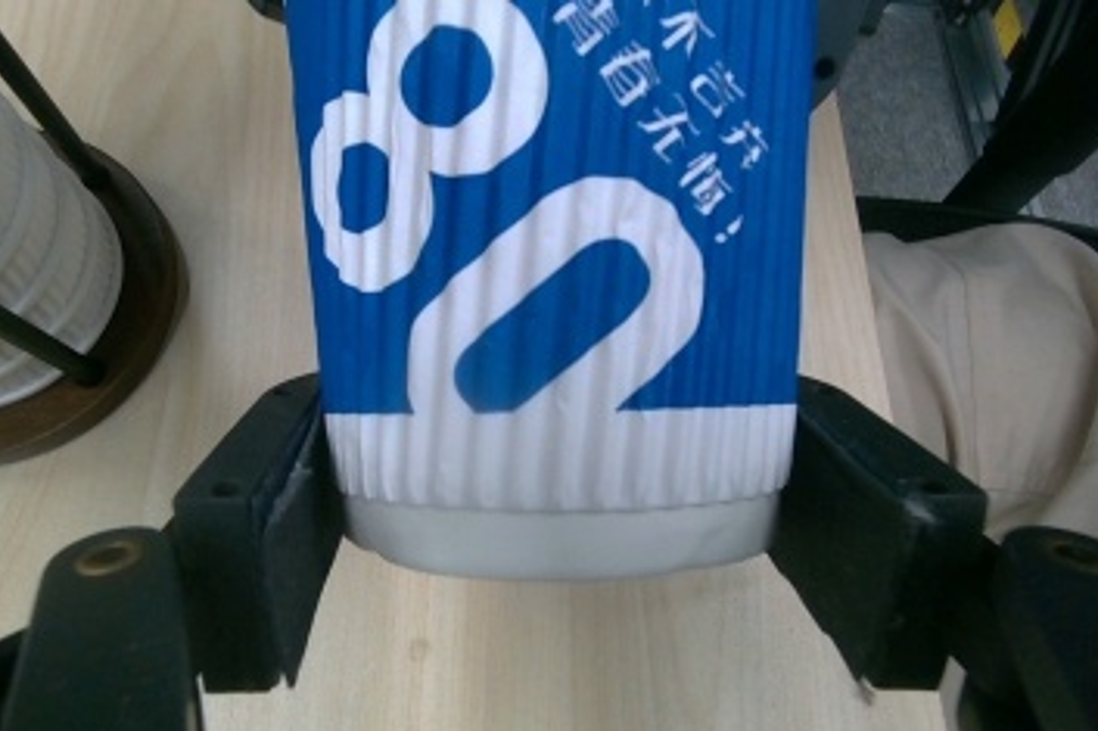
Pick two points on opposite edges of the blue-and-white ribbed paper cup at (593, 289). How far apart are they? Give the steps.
Real span ≈ 5.0 cm
Opposite edges: (315, 289), (797, 289)
Apparent span = 797 - 315 = 482 px
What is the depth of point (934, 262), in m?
0.333
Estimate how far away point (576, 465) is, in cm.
6.6
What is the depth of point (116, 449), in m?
0.195
